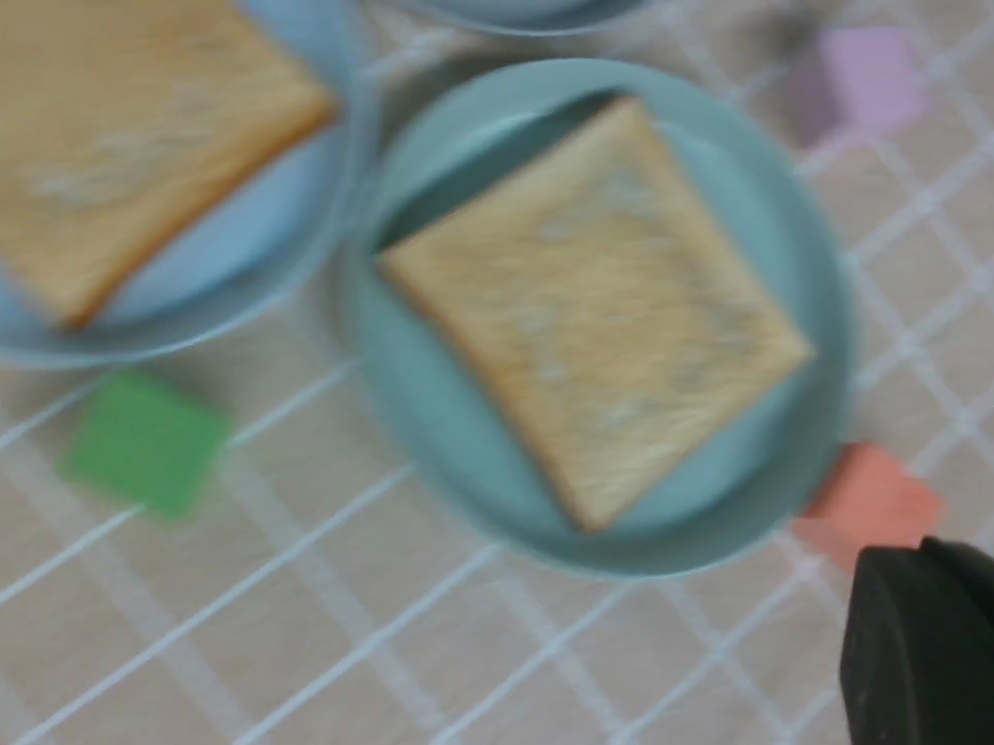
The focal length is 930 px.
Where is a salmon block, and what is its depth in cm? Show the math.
Location: (867, 503)
Endpoints: (836, 564), (905, 467)
Span in the image = sqrt((905 - 836)^2 + (564 - 467)^2) = 119 px
True span: about 4.4 cm
Depth = focal length * true span / span in the image = 930 * 4.4 / 119 = 34.4 cm
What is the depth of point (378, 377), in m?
0.31
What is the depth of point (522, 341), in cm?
31.8
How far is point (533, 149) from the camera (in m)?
0.35
